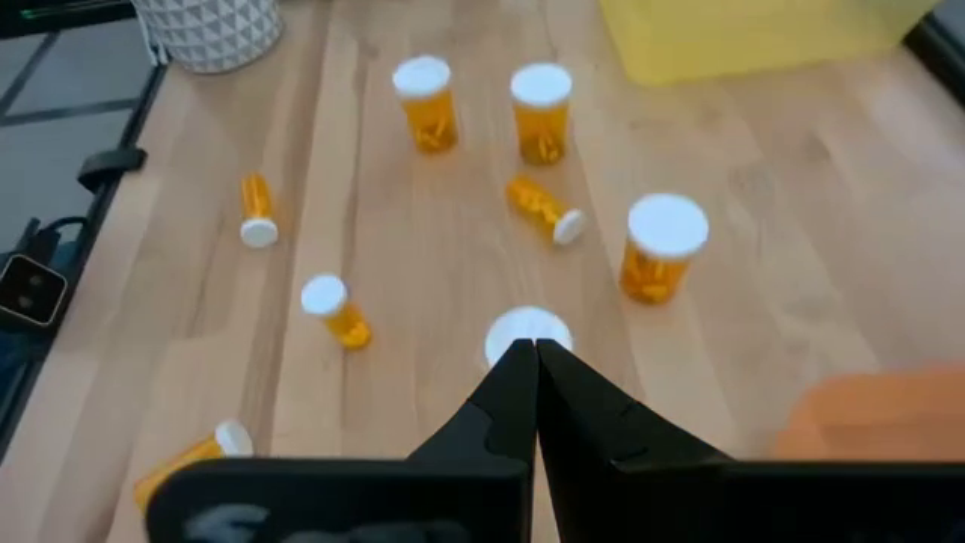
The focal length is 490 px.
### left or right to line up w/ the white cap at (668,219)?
right

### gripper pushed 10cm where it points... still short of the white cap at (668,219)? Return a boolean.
True

